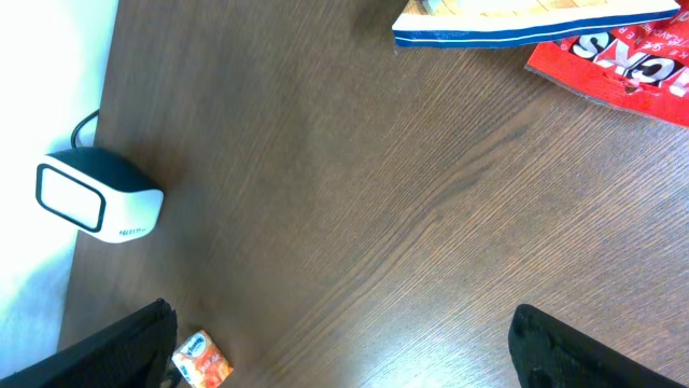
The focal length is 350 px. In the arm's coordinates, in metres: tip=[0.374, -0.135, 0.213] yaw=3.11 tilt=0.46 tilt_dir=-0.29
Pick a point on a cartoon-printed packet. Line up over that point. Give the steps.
Cartoon-printed packet: at (620, 66)
Going straight down, the gripper lands at: (459, 160)
Offset right in the image: about 0.087 m
Offset up in the image: about 0.071 m
Image right, in the arm's axes = (cos(yaw), sin(yaw)) = (cos(3.11), sin(3.11)) = (-1.000, 0.032)
Image up, in the arm's axes = (-sin(yaw), cos(yaw)) = (-0.032, -1.000)
Move = offset right * image right + offset up * image up = 0.087 * (-1.000, 0.032) + 0.071 * (-0.032, -1.000) = (-0.089, -0.068) m
Goal = tip + move = (0.374, -0.135) + (-0.089, -0.068) = (0.285, -0.203) m
Distance to move = sqrt((-0.089)^2 + (-0.068)^2) = 0.112 m
Already lined up (within 0.02 m)? 0.112 >= 0.02, so no
